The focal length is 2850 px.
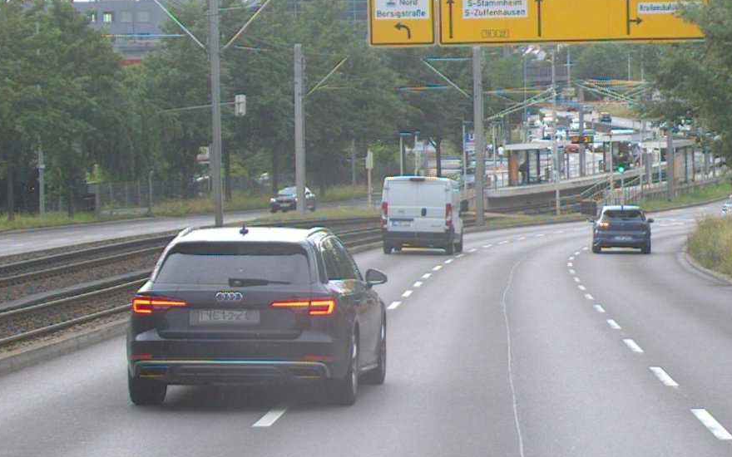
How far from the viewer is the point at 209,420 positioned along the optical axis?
2099 centimetres

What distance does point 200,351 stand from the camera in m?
21.1

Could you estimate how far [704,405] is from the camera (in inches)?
881

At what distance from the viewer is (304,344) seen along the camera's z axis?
21.0 m

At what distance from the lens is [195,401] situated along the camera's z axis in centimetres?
2286

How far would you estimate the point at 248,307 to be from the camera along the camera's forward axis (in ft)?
69.2

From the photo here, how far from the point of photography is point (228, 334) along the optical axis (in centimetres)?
2109

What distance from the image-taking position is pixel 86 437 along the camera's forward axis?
19095 millimetres
